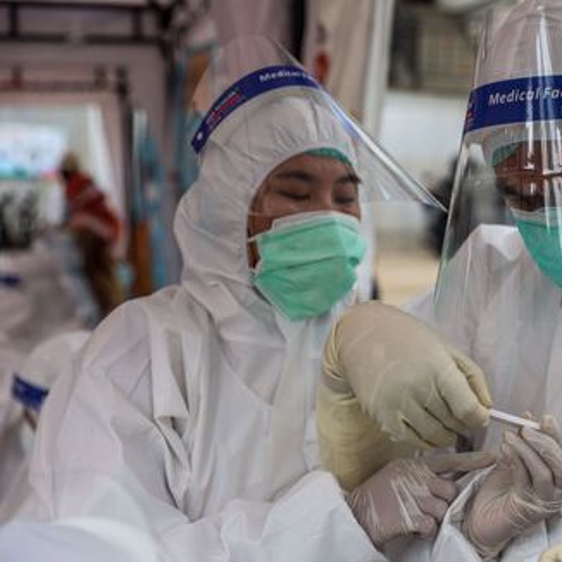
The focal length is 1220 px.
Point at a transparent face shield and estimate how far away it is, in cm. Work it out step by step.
Position in the image: (287, 128)
Endpoints: (200, 80), (440, 207)
Apparent size = √((440 - 200)² + (207 - 80)²) = 272 px
True size ≈ 32.2 cm
Distance = focal length × true size / apparent size = 1220 × 32.2 / 272 = 144.4 cm
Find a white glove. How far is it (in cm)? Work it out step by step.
Position in the image: (392, 390)
Endpoints: (318, 421), (469, 359)
Apparent size = √((469 - 318)² + (421 - 359)²) = 163 px
True size ≈ 15.6 cm
Distance = focal length × true size / apparent size = 1220 × 15.6 / 163 = 116.8 cm
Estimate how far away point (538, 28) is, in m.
1.148
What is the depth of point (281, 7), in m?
2.141
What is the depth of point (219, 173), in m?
1.460
